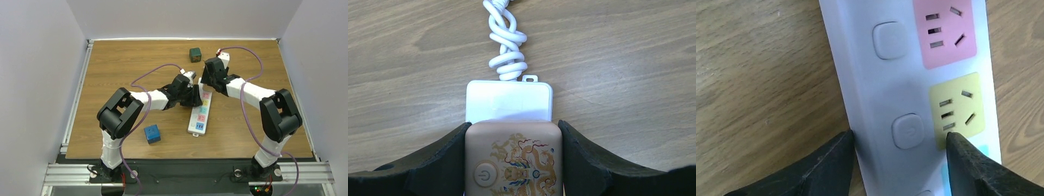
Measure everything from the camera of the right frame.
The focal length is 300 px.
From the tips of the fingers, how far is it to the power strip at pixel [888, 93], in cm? approx. 3.0 cm
